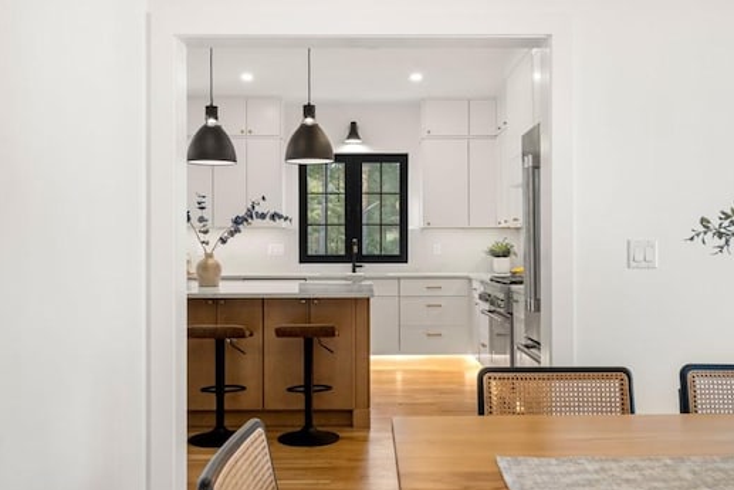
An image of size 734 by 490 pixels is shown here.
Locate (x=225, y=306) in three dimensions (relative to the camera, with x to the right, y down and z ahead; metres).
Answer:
(-0.91, 0.39, 4.80)

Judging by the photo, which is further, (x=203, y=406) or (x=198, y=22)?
(x=203, y=406)

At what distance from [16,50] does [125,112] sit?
2.82ft

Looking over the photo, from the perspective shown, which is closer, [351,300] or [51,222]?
[51,222]

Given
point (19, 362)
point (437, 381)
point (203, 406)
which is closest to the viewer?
point (19, 362)

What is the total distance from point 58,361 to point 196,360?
2.72 meters

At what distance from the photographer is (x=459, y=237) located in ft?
25.9

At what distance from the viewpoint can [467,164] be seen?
7.57 meters

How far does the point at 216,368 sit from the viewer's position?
14.6ft

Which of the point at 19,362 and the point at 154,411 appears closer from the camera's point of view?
the point at 19,362

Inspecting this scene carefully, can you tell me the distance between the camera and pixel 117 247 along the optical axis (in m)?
2.62

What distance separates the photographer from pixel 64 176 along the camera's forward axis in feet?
7.04

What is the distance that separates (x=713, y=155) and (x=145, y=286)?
90.4 inches

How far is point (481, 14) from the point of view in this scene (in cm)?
294

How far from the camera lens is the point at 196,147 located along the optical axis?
517cm

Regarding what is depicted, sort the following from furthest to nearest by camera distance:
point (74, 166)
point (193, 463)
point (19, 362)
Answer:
point (193, 463) → point (74, 166) → point (19, 362)

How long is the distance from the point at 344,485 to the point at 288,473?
348 millimetres

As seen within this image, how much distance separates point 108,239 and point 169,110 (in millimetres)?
654

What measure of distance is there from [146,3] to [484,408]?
80.1 inches

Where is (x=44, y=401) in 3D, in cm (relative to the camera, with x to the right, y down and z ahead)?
(-86, 42, 200)

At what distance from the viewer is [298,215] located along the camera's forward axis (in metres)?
7.91

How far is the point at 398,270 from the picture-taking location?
26.0 ft

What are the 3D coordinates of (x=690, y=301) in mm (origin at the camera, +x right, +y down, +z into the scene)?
(1290, 226, 2959)
